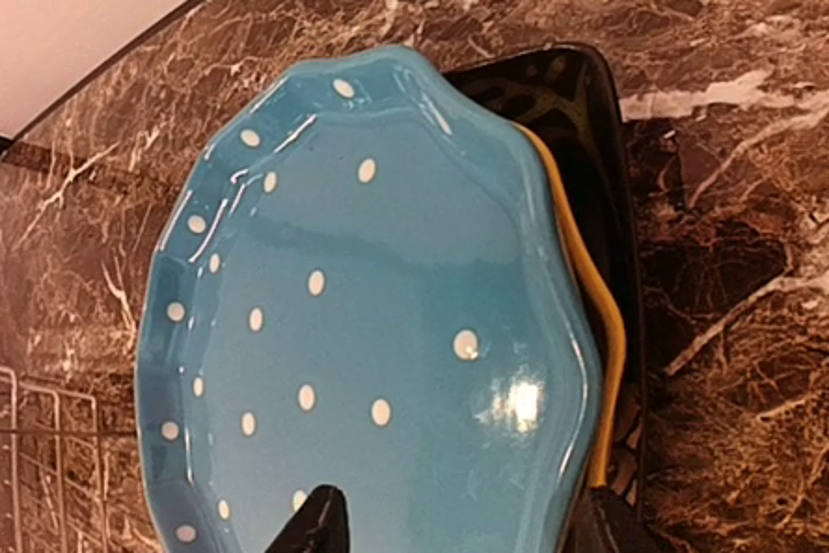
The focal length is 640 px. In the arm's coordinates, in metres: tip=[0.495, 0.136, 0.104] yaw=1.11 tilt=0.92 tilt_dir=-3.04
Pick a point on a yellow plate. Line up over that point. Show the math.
Yellow plate: at (602, 304)
Going straight down, the gripper lands at: (551, 489)
Gap right in the image: about 0.008 m
Gap up in the image: about 0.038 m
Image right, in the arm's axes = (cos(yaw), sin(yaw)) = (cos(1.11), sin(1.11)) = (0.445, 0.896)
Image up, in the arm's axes = (-sin(yaw), cos(yaw)) = (-0.896, 0.445)
Move = gap right * image right + gap up * image up = 0.008 * (0.445, 0.896) + 0.038 * (-0.896, 0.445) = (-0.030, 0.024) m
Target = tip + move = (0.495, 0.136) + (-0.030, 0.024) = (0.465, 0.160) m
Distance to move = sqrt((-0.030)^2 + 0.024^2) = 0.038 m
Lined up before moving (within 0.02 m)? 0.038 >= 0.02, so no
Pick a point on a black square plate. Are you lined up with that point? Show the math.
Black square plate: at (598, 116)
Going straight down, the gripper lands at: (551, 489)
Gap right in the image: about 0.000 m
Gap up in the image: about 0.092 m
Image right, in the arm's axes = (cos(yaw), sin(yaw)) = (cos(1.11), sin(1.11)) = (0.445, 0.896)
Image up, in the arm's axes = (-sin(yaw), cos(yaw)) = (-0.896, 0.445)
Move = gap right * image right + gap up * image up = 0.000 * (0.445, 0.896) + 0.092 * (-0.896, 0.445) = (-0.082, 0.041) m
Target = tip + move = (0.495, 0.136) + (-0.082, 0.041) = (0.413, 0.177) m
Distance to move = sqrt((-0.082)^2 + 0.041^2) = 0.092 m
Lined up (within 0.02 m)? 0.092 >= 0.02, so no
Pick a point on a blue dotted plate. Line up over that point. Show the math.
Blue dotted plate: at (366, 343)
Going straight down, the gripper lands at: (551, 489)
Gap right in the image: about -0.061 m
Gap up in the image: about 0.033 m
Image right, in the arm's axes = (cos(yaw), sin(yaw)) = (cos(1.11), sin(1.11)) = (0.445, 0.896)
Image up, in the arm's axes = (-sin(yaw), cos(yaw)) = (-0.896, 0.445)
Move = gap right * image right + gap up * image up = -0.061 * (0.445, 0.896) + 0.033 * (-0.896, 0.445) = (-0.057, -0.040) m
Target = tip + move = (0.495, 0.136) + (-0.057, -0.040) = (0.438, 0.096) m
Distance to move = sqrt((-0.057)^2 + (-0.040)^2) = 0.070 m
Lined up before moving (within 0.02 m)? 0.070 >= 0.02, so no
